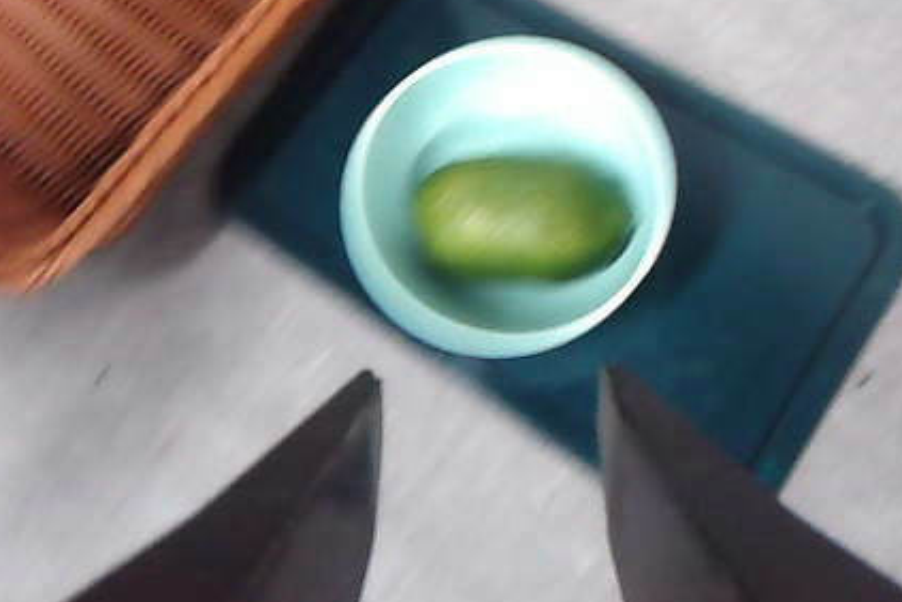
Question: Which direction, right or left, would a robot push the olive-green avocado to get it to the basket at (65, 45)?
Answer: Left

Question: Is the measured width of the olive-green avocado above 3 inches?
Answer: No

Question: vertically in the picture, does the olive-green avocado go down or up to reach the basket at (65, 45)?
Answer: Up

